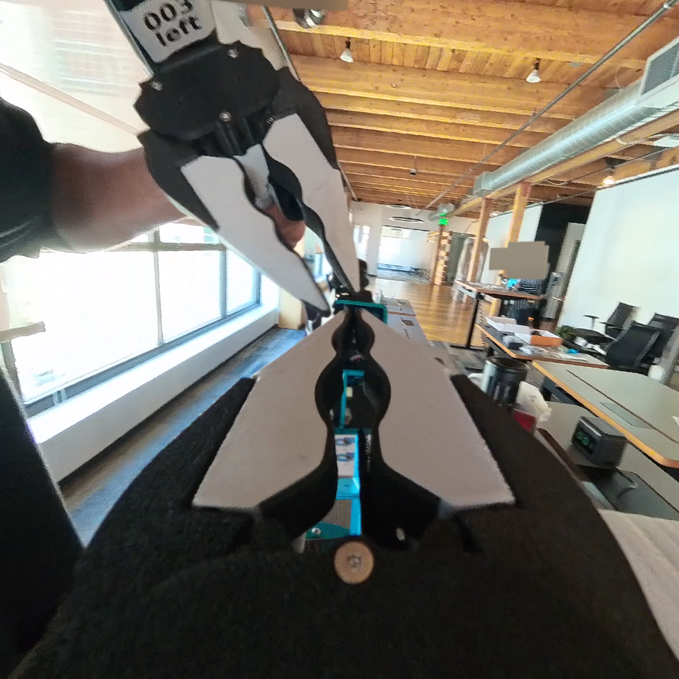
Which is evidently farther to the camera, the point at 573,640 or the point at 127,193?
the point at 127,193

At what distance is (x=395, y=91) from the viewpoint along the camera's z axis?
4.085m

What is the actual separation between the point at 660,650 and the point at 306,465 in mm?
60

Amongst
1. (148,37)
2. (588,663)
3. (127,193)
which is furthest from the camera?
(127,193)

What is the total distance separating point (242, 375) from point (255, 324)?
42.94 inches

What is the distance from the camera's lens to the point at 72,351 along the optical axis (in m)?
2.172

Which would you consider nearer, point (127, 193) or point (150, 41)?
point (150, 41)

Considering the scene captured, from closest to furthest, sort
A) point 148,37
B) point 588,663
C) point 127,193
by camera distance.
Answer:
point 588,663 < point 148,37 < point 127,193

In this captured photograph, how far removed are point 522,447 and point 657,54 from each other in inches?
158.68

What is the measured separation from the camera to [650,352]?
9.816ft

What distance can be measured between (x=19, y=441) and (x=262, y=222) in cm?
26.2

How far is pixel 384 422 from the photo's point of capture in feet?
0.262

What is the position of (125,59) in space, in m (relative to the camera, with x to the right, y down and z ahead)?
(-1.241, -1.628, 2.098)

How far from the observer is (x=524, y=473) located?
0.066 metres

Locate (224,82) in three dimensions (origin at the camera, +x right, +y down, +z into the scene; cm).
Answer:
(-5.8, -13.1, 18.0)

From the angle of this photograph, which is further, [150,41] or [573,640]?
[150,41]

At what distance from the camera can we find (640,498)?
47.6 centimetres

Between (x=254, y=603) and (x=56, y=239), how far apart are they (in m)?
0.424

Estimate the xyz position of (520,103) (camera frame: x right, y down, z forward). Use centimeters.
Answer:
(215.9, -278.6, 396.2)

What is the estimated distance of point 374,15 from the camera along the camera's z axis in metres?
2.931

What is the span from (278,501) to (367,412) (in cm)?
8.8

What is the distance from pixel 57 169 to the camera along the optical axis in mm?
326

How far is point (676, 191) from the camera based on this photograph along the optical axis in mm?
4472
